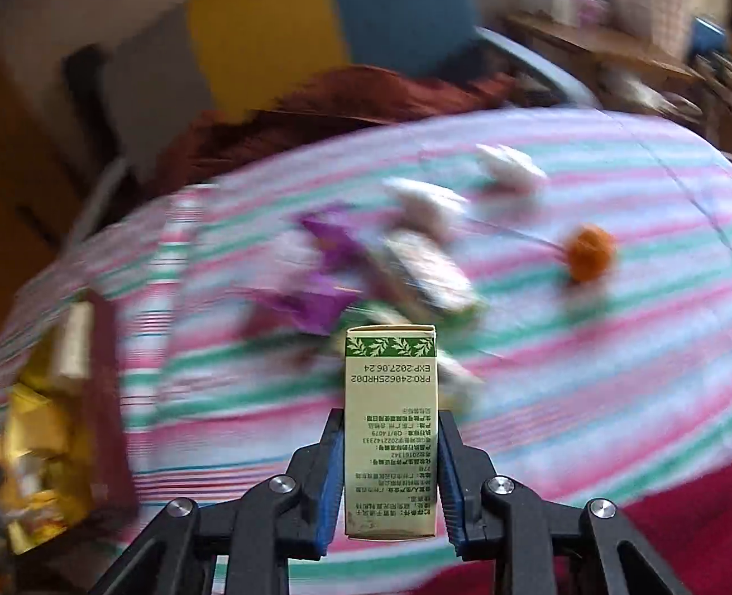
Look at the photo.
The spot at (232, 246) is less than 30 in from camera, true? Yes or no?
Yes.
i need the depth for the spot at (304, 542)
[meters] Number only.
0.059
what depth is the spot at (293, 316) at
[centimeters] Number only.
25.5
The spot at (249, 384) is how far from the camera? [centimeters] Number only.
26.2
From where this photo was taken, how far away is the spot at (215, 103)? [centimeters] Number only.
80.9
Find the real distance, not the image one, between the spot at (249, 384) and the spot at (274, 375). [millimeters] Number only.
23
